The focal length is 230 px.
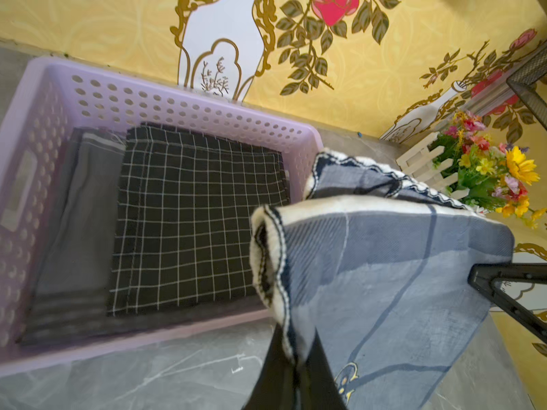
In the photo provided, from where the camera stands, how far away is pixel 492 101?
566mm

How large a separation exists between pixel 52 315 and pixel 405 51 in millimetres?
632

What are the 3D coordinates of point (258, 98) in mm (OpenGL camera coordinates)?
(-29, 210, -479)

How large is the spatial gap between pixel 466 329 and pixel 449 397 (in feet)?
0.920

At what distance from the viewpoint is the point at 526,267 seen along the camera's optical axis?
163 mm

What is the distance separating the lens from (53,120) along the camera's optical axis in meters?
0.254

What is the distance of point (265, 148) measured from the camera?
373 millimetres

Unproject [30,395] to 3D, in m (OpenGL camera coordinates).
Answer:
(-0.197, -0.145, -0.208)

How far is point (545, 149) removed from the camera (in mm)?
488

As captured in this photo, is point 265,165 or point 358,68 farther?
point 358,68

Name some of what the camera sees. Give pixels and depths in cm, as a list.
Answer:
- basket (174, 102): 30.0 cm

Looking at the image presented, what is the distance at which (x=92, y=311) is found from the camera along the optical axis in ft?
0.739

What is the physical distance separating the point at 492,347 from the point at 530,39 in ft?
2.109

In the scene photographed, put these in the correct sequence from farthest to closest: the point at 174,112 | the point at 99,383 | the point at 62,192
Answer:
1. the point at 174,112
2. the point at 62,192
3. the point at 99,383

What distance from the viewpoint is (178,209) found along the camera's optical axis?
0.937 ft

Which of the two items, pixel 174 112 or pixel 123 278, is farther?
pixel 174 112

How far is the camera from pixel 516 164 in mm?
385

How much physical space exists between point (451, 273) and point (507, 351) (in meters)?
0.578
